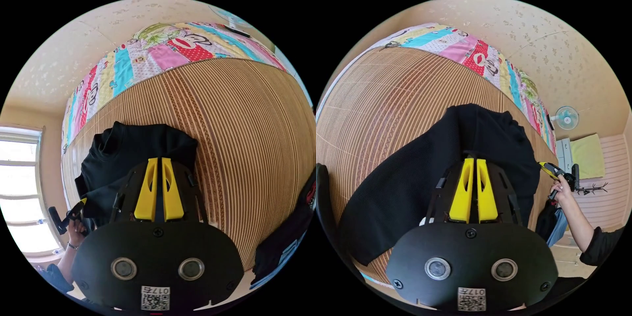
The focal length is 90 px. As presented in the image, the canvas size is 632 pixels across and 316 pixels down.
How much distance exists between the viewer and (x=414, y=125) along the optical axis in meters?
0.16

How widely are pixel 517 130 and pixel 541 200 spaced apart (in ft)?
1.74

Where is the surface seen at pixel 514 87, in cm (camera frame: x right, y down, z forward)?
(26.3, -50.3, 48.0)

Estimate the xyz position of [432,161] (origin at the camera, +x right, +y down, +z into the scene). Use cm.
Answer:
(-8.1, -0.1, 16.2)

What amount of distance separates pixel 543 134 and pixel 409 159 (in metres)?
0.96

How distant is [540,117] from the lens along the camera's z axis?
0.71 m

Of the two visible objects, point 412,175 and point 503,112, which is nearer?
point 412,175

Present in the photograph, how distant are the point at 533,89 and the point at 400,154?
1.10 metres

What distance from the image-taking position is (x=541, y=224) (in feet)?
1.40

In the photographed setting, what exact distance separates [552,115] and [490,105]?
1563mm

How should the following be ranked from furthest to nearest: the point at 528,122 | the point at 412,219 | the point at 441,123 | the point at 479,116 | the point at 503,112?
1. the point at 528,122
2. the point at 503,112
3. the point at 479,116
4. the point at 441,123
5. the point at 412,219

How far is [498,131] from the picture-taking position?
26.4 centimetres

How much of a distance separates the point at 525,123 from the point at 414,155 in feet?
1.81

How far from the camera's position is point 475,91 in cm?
26.7

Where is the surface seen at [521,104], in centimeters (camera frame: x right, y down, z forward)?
(30.4, -37.6, 49.9)

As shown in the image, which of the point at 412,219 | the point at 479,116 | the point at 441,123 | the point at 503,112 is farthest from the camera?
the point at 503,112

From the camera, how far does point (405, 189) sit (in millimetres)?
130

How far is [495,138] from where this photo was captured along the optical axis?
25.7 centimetres

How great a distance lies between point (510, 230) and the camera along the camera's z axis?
48 millimetres

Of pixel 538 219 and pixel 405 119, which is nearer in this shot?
pixel 405 119

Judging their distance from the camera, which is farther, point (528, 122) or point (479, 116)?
point (528, 122)

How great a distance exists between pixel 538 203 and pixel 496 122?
56.1 centimetres

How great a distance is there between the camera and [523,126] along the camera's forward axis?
1.217 feet
